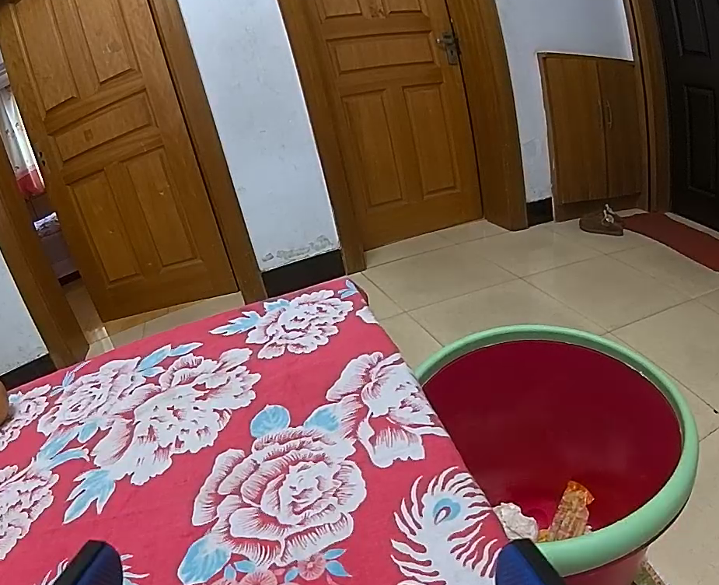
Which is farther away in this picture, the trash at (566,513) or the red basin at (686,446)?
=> The trash
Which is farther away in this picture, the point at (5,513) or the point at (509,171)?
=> The point at (509,171)
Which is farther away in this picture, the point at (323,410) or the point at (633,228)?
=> The point at (633,228)
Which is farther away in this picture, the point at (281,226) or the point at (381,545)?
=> The point at (281,226)
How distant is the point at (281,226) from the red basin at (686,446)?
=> Roughly 1814mm
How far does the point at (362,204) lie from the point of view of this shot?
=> Roughly 2268mm
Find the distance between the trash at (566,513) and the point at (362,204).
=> Roughly 1958mm
